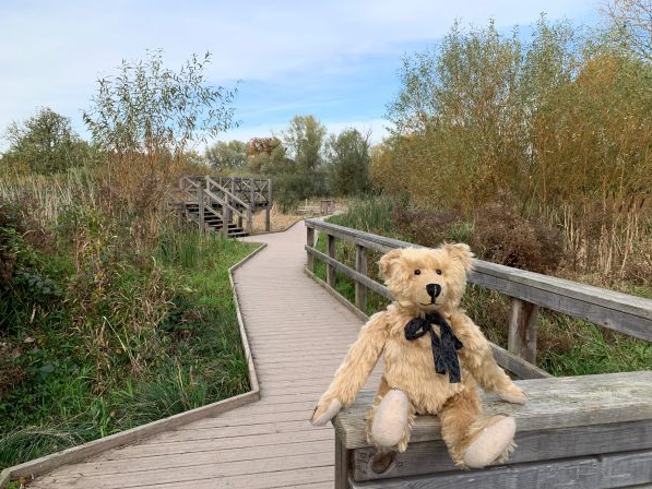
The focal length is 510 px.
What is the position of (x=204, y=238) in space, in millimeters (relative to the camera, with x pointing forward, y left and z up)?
(11849, 2799, 139)

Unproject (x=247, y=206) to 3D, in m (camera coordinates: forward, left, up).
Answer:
(16.92, 2.59, 1.24)

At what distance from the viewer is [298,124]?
40.6 m

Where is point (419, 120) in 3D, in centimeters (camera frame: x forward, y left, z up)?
(1585, -290, 383)

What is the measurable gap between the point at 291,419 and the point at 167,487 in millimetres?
966

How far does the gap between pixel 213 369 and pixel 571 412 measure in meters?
3.42

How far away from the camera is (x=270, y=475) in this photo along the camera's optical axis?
8.97 feet

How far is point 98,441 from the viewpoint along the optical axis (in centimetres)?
306

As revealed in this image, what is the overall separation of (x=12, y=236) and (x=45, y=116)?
24352 millimetres

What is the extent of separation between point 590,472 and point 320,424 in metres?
0.92

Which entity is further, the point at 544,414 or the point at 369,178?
the point at 369,178

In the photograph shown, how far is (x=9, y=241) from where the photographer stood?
4965 mm

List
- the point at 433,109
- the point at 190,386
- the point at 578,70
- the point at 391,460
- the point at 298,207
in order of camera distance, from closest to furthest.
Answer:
the point at 391,460 → the point at 190,386 → the point at 578,70 → the point at 433,109 → the point at 298,207

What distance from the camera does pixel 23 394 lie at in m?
4.14

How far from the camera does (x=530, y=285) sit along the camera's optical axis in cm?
290

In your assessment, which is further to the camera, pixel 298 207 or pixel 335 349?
pixel 298 207

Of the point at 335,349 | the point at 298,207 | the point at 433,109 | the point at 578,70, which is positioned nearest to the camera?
the point at 335,349

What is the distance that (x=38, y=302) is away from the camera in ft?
16.6

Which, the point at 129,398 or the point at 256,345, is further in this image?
the point at 256,345

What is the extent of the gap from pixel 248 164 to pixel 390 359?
46.7 m

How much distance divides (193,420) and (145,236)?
4.18 metres

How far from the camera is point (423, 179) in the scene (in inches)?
461

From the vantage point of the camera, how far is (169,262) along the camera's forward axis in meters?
8.83
